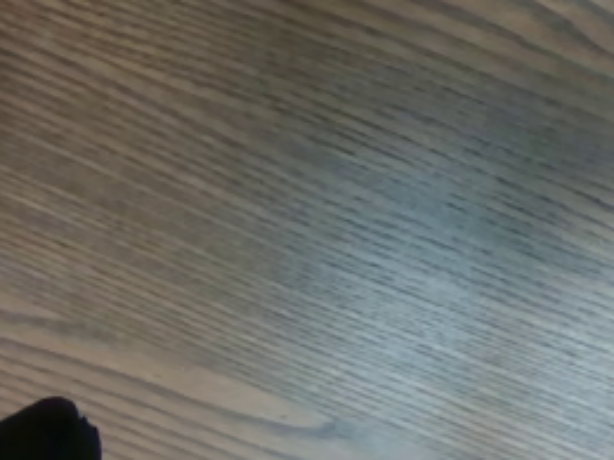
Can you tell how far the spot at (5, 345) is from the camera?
286 mm

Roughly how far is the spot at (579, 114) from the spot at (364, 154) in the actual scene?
59 mm

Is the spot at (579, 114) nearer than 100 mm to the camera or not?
no

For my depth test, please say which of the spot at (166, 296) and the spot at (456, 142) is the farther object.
the spot at (166, 296)

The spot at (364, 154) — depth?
210 mm

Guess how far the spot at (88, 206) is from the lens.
249 mm

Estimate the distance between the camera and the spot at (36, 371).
287 mm

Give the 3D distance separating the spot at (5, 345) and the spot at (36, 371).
13 mm

